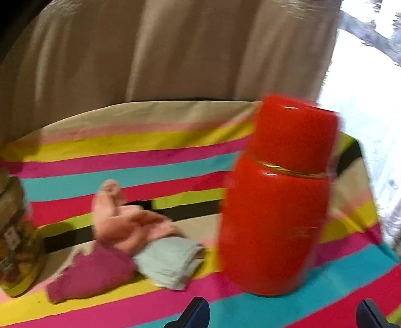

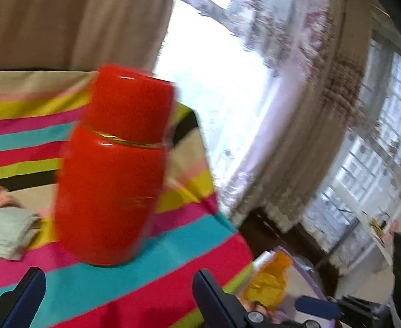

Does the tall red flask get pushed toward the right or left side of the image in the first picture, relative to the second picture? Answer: right
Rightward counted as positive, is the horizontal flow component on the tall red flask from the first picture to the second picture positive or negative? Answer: negative
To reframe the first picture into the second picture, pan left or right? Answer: right
